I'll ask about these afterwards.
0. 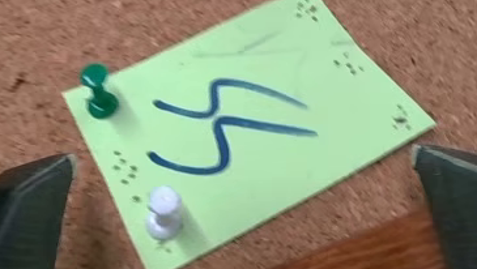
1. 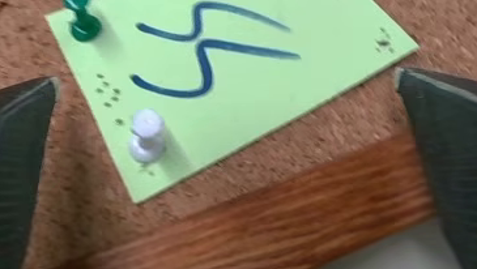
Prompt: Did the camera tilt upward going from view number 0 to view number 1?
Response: No

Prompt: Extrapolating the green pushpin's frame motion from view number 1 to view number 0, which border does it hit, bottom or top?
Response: Bottom

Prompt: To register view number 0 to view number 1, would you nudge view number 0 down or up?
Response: Up

